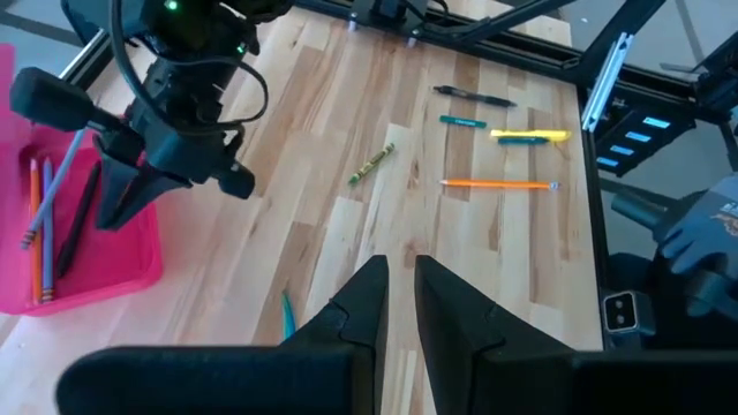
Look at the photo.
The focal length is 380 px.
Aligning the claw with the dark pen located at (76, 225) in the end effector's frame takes 33.5 cm left and 9.8 cm down.
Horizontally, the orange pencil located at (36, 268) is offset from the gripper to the left.
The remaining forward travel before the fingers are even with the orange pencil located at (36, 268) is 23.9 cm.
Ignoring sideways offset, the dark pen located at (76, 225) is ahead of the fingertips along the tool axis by 27.9 cm.
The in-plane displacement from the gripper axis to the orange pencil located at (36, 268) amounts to 35.6 cm left and 13.0 cm down.
